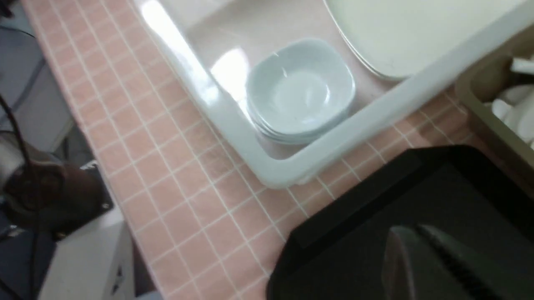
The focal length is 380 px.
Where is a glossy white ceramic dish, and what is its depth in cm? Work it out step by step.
Position in the image: (301, 86)
Endpoints: (251, 116), (347, 67)
Size in pixels = √((347 - 251)² + (116 - 67)²) = 108 px
True size ≈ 13.0 cm
Depth = focal length · true size / size in pixels = 380 · 13.0 / 108 = 45.7 cm
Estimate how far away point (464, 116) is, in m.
0.470
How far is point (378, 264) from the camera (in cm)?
43.0
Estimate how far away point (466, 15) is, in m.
0.497
